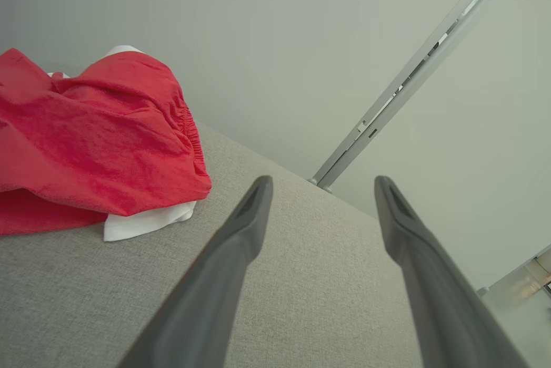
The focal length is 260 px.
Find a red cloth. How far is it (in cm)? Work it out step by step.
Location: (88, 149)
Edges: (80, 74), (94, 222)
Apparent span = √((94 - 80)² + (222 - 74)²) = 149 px
Physical span ≈ 13.3 cm
Depth = focal length × physical span / apparent span = 260 × 13.3 / 149 = 23.2 cm
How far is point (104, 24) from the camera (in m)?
0.62
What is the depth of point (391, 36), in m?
0.69
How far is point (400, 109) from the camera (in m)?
0.79
